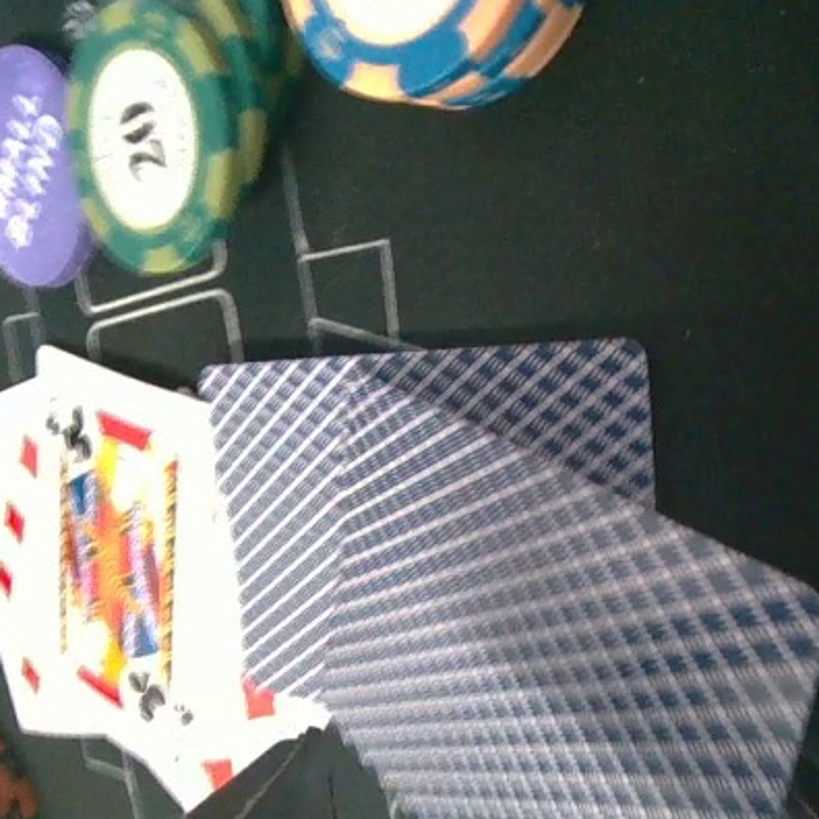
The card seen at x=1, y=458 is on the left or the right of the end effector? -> left
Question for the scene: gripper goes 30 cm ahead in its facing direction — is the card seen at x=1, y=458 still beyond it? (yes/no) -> No
